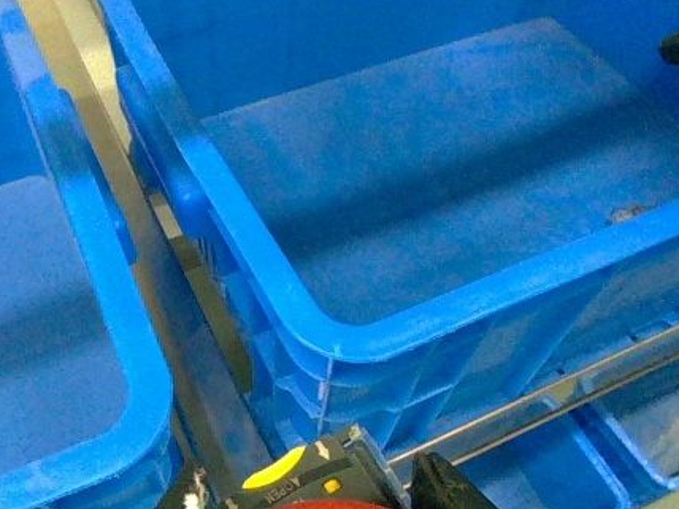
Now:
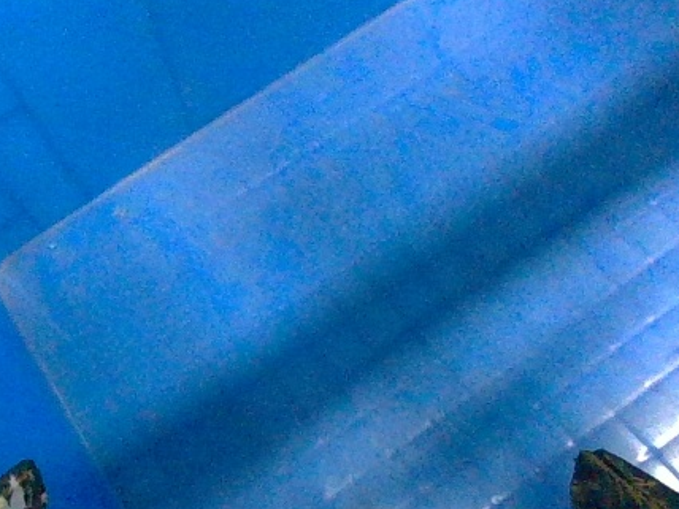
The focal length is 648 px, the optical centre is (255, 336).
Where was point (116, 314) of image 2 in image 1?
hidden
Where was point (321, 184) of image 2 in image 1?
[364, 132]
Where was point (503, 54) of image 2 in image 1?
[488, 86]
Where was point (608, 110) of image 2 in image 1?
[547, 125]
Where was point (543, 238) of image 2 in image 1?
[496, 181]
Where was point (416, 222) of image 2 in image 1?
[419, 161]
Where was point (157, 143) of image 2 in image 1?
[268, 88]
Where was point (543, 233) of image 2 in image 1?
[497, 179]
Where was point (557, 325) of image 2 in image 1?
[497, 225]
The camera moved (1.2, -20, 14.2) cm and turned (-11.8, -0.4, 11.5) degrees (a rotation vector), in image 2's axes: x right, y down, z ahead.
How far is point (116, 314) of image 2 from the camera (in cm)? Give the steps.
Same point in image 1: hidden, so can't triangulate
Depth by eye ≈ 30.9 cm
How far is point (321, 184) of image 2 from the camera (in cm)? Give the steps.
Same point in image 1: (364, 132)
Lens distortion: small
With the camera's turn undone = (364, 132) rotated by (11.8, 0.4, -11.5) degrees = (318, -47)
Parallax in y = -47 - 184 = -231 px
Pixels from centre = -47 - 336 = -383 px
Depth = (focal length × move down - pixels from centre × move ahead) / parallax = (648 × (-20) - (-383) × 14.2) / (-231) = (-12960 - (-5438.6)) / (-231) = -7521.4 / (-231) = 32.6 cm
